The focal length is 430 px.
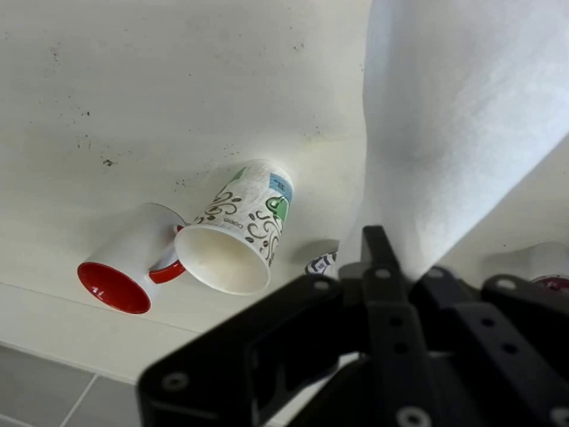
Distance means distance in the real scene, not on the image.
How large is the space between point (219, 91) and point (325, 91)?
0.099 m

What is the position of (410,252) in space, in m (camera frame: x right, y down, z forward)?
(0.037, 0.012, 0.126)

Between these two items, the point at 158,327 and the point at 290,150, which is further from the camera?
the point at 158,327

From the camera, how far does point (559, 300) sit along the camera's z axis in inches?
4.37

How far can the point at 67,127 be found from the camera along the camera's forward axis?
50.1 cm

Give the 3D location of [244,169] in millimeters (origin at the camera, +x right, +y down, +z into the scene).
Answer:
(-39, -43, 430)

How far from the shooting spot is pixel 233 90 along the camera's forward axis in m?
0.393

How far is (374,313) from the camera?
100mm

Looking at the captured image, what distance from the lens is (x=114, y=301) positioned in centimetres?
51.6

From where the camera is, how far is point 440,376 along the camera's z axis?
3.44 inches

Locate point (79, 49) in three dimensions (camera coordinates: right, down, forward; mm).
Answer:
(-193, -155, 420)

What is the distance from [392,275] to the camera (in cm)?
13.0

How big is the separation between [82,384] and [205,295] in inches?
10.54

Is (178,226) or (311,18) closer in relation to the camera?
(311,18)

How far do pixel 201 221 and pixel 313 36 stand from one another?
172mm

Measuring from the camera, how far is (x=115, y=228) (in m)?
0.610

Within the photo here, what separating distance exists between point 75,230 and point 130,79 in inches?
12.47

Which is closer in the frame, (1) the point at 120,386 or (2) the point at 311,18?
(2) the point at 311,18

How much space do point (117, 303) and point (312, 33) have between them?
373 mm

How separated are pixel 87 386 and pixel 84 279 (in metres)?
0.318

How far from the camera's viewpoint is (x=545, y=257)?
38.0cm

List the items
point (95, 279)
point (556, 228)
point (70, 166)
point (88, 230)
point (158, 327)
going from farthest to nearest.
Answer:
point (158, 327) → point (88, 230) → point (70, 166) → point (95, 279) → point (556, 228)

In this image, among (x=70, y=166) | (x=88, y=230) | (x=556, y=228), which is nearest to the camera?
(x=556, y=228)
